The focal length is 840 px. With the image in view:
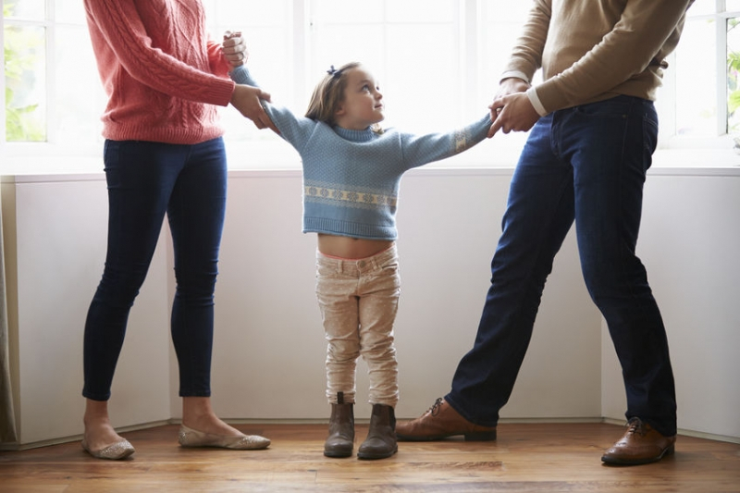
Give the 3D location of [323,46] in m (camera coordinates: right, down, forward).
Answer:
(-0.16, -0.69, 2.92)

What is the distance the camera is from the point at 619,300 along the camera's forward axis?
2141 mm

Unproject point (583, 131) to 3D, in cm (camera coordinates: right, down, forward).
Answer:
(55, -29, 215)

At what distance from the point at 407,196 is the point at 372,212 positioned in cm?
44

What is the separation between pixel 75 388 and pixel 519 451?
134 centimetres

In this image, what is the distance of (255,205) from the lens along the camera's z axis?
2.70m

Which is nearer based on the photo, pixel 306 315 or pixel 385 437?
pixel 385 437

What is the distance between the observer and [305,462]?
7.29 ft

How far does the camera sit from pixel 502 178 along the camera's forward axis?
8.72ft

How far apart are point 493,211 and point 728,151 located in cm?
80

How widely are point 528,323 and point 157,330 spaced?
1179mm

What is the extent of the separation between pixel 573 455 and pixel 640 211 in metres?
0.68

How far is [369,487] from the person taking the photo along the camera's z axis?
1.99 m

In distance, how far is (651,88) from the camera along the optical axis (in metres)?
2.16

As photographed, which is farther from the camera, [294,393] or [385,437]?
[294,393]

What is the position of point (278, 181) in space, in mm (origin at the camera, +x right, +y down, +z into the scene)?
(-291, -207, 2693)

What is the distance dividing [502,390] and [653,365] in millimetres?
434

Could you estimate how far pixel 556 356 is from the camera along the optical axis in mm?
2695

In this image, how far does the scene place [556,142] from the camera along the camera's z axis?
2230mm

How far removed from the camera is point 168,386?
2.74 m

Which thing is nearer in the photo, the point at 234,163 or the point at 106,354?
the point at 106,354
